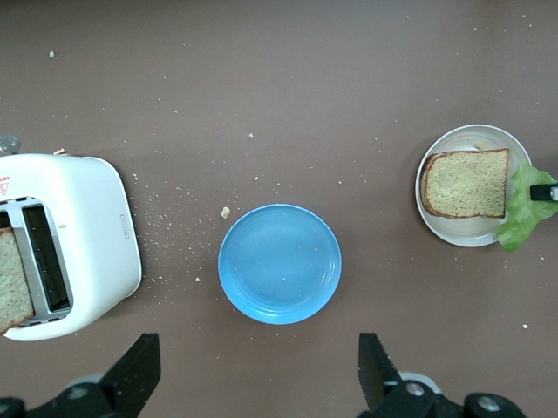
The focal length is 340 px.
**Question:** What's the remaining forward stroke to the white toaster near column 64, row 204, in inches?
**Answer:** 8.9 in

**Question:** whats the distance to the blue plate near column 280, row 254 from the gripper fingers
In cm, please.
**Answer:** 39.4 cm

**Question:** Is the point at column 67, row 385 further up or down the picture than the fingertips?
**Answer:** down

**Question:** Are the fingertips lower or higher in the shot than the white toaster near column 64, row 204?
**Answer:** lower

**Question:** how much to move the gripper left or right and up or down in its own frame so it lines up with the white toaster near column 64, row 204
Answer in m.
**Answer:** left 0.240 m, up 0.052 m

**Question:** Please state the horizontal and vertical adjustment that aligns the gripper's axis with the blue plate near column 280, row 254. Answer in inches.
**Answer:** right 0.3 in, down 1.6 in

